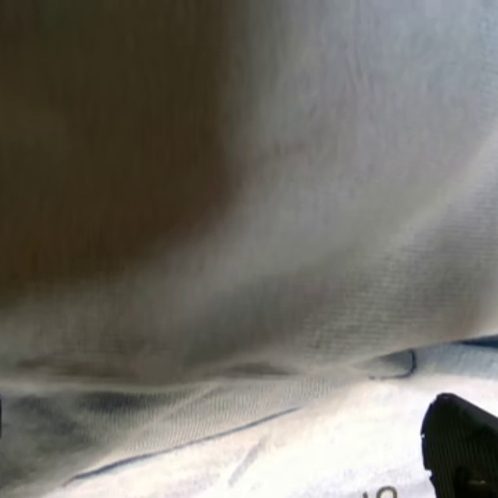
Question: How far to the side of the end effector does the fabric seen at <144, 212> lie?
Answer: 11 millimetres to the left

